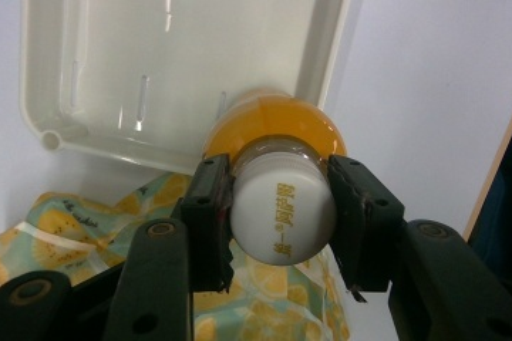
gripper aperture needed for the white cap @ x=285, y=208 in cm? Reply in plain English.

The width of the white cap @ x=285, y=208 is 2.9cm.

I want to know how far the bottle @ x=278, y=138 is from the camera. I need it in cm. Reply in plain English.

In this image, the depth of the bottle @ x=278, y=138 is roughly 11.6cm.

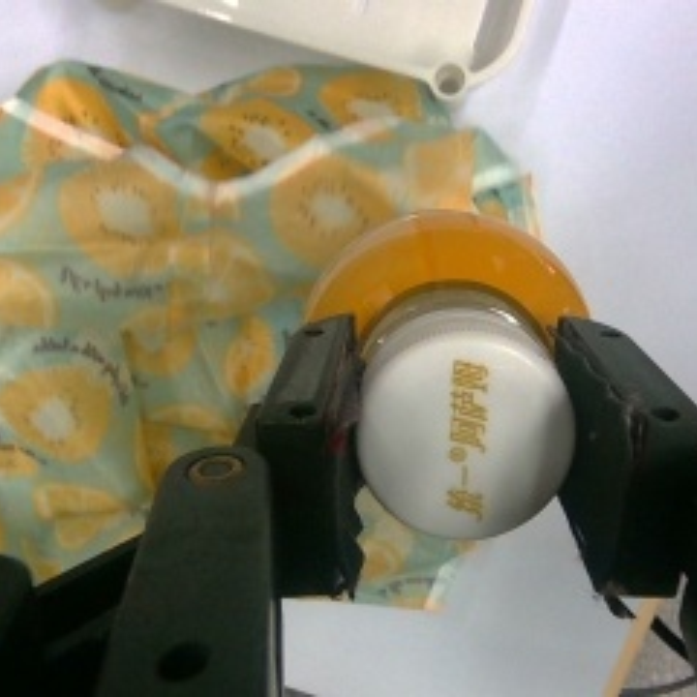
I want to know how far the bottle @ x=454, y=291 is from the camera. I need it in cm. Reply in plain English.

In this image, the depth of the bottle @ x=454, y=291 is roughly 11.5cm.

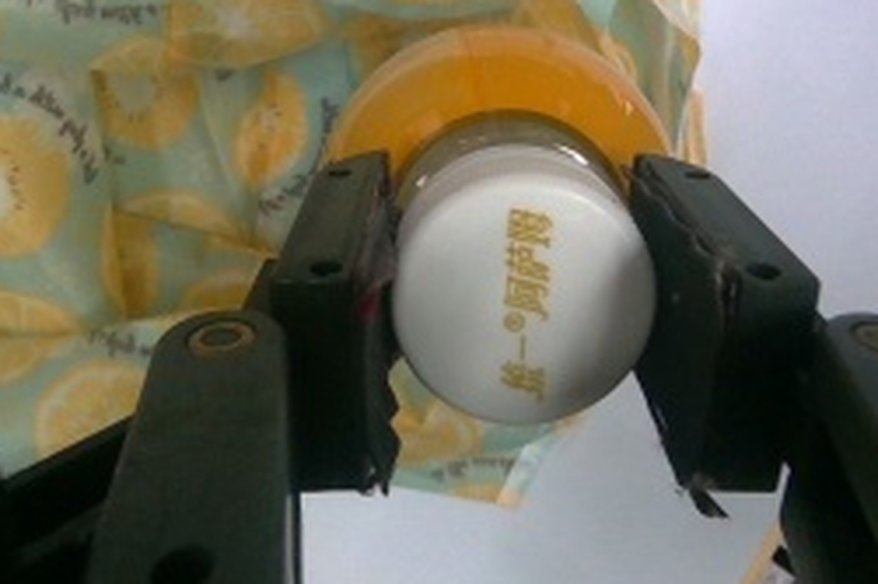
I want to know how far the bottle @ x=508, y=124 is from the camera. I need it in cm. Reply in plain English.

In this image, the depth of the bottle @ x=508, y=124 is roughly 11.4cm.

